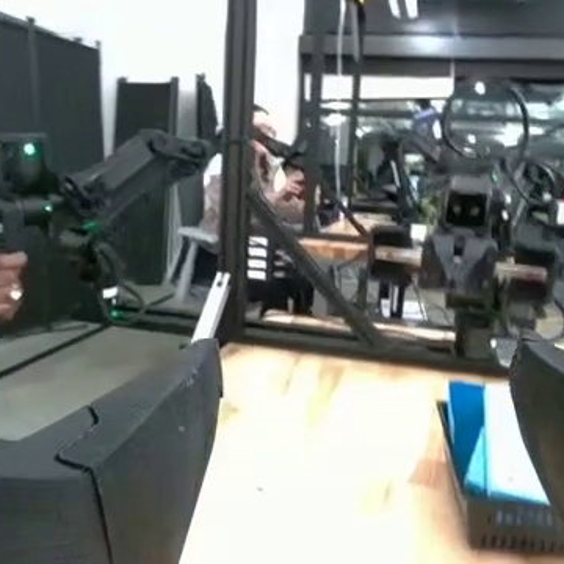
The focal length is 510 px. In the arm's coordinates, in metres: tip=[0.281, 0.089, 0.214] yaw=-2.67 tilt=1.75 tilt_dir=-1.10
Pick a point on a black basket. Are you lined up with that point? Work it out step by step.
Black basket: pixel (511, 525)
Spot straight below the gripper: below the picture
Error right in the picture ~ 0.129 m
Error up in the picture ~ 0.225 m
Picture right, in the arm's axes = (cos(yaw), sin(yaw)) = (cos(-2.67), sin(-2.67)) = (-0.891, -0.454)
Picture up, in the arm's axes = (-sin(yaw), cos(yaw)) = (0.454, -0.891)
Move = error right * picture right + error up * picture up = 0.129 * (-0.891, -0.454) + 0.225 * (0.454, -0.891) = (-0.013, -0.259) m
Target = tip + move = (0.281, 0.089) + (-0.013, -0.259) = (0.268, -0.170) m
Distance to move = sqrt((-0.013)**2 + (-0.259)**2) = 0.259 m
Lined up (within 0.02 m)? 0.259 >= 0.02, so no
